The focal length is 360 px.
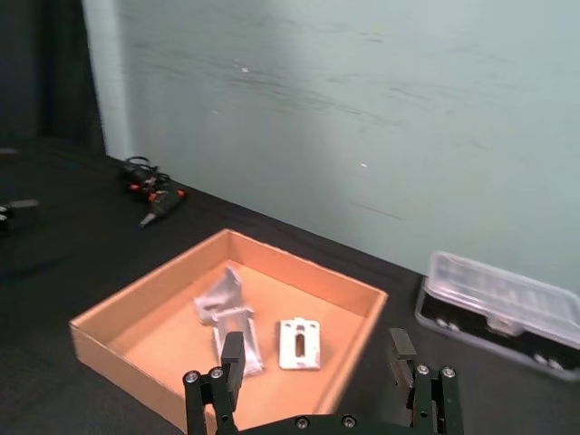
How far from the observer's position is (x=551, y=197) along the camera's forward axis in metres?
0.60

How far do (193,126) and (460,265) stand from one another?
0.76 metres

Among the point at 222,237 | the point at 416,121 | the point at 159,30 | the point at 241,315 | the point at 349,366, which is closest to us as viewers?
the point at 349,366

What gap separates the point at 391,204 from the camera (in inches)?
29.36

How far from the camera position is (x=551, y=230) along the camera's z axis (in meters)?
0.61

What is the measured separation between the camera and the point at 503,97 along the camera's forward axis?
585 millimetres

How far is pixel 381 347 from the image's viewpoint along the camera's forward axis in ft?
1.15

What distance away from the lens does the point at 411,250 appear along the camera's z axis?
75.9 centimetres

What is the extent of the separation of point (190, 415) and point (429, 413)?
0.261ft

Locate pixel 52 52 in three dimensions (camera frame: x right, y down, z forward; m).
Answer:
(-0.557, -0.391, 0.831)

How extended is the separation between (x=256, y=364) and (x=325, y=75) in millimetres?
599

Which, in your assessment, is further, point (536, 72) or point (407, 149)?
point (407, 149)

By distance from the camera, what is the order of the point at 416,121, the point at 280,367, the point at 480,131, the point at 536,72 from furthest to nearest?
1. the point at 416,121
2. the point at 480,131
3. the point at 536,72
4. the point at 280,367

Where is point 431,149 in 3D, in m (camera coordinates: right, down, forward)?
(0.268, -0.130, 0.668)

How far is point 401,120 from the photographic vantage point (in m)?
0.68

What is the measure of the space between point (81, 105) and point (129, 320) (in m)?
0.81

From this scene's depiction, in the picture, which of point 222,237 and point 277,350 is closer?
point 277,350

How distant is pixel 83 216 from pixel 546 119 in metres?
0.72

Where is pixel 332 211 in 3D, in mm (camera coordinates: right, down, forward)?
(98, -16, 822)

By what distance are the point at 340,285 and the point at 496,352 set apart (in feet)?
0.56

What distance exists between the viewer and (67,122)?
0.90 m

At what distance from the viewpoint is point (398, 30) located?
0.63 metres

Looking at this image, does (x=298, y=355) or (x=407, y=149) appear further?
(x=407, y=149)
